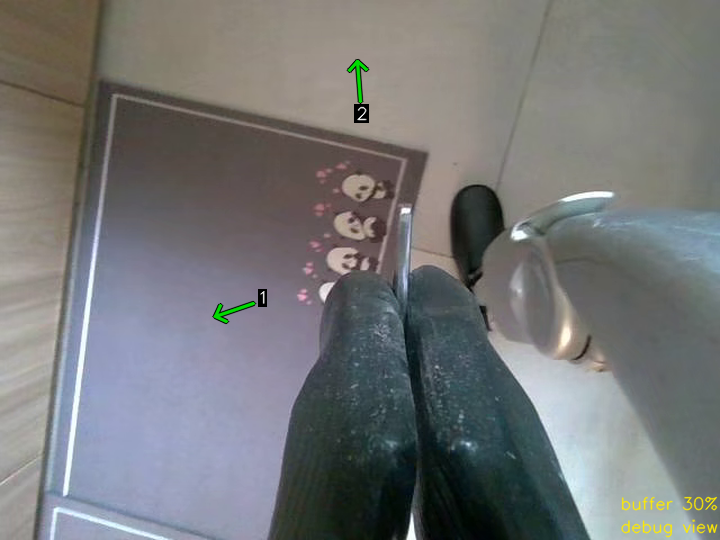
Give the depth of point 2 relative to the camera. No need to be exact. Estimated at 60 cm.
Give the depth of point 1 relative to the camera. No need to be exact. Maybe 68 cm.
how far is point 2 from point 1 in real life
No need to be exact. Straight line: 42 cm.
